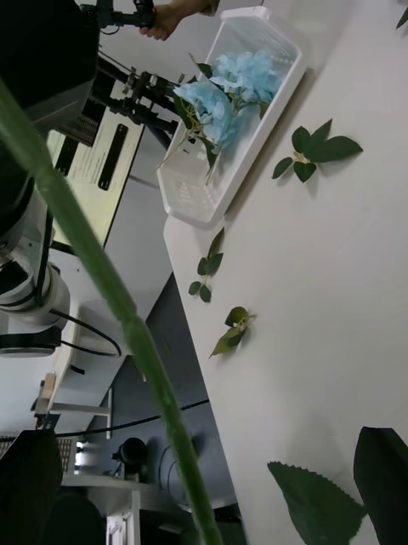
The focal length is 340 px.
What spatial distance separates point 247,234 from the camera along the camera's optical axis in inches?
23.54

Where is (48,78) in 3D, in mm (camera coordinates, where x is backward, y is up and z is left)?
(-102, 60, 47)

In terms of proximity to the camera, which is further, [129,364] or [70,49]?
[129,364]

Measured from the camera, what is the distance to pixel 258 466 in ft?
1.367

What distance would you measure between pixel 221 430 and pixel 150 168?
207.3 centimetres

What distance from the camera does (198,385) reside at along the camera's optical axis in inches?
87.12

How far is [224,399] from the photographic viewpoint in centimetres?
52.4

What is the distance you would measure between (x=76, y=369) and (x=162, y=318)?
126.2 cm

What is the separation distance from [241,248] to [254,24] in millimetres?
376

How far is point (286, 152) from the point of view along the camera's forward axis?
55.4 centimetres

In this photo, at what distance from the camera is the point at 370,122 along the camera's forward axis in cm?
40.4

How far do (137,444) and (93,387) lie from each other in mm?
1402

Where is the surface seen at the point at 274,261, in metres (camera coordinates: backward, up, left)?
(-0.504, 0.019, -0.112)

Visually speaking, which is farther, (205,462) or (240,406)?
(205,462)

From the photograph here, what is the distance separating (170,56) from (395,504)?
234.0 centimetres

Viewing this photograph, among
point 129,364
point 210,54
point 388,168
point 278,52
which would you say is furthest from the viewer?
point 129,364

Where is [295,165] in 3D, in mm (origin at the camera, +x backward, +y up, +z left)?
(-472, 153, -135)

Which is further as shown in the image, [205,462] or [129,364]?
[129,364]

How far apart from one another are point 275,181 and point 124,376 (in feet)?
11.850

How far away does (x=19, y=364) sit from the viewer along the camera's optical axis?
10.968 feet

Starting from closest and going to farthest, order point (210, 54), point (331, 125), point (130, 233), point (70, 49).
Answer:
point (70, 49) < point (331, 125) < point (210, 54) < point (130, 233)

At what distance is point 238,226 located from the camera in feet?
2.087

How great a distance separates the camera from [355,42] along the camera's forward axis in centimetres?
46.9
